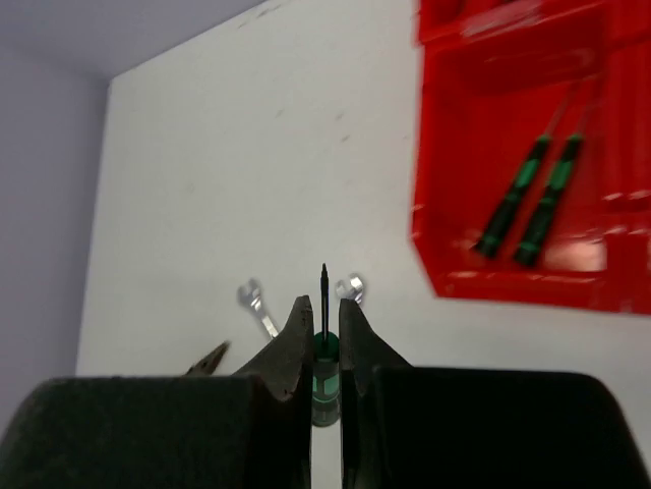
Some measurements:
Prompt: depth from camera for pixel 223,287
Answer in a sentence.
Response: By my estimate, pixel 223,287 is 49.8 cm from the camera.

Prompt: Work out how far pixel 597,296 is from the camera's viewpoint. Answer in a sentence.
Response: Relative to the camera, pixel 597,296 sits at a depth of 23.9 cm.

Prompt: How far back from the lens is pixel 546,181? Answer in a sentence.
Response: The photo places pixel 546,181 at a depth of 28.7 cm.

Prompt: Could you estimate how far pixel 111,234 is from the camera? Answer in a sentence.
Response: In camera coordinates, pixel 111,234 has a depth of 69.3 cm.

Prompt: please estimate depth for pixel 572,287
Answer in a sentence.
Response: Pixel 572,287 is at a depth of 24.3 cm.

